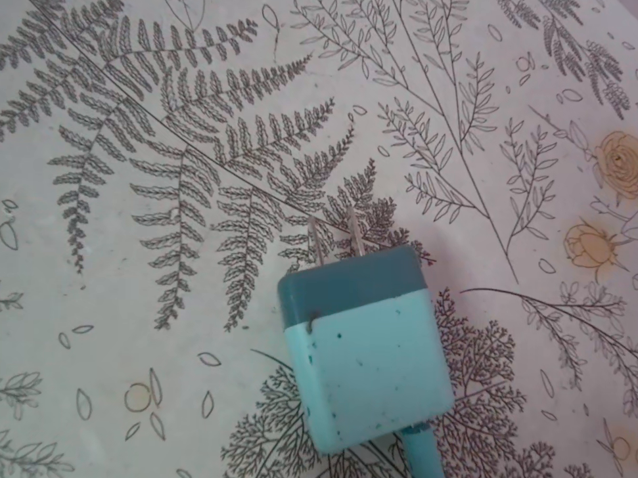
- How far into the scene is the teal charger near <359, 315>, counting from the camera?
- 11.8 centimetres
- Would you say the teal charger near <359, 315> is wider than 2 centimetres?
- yes
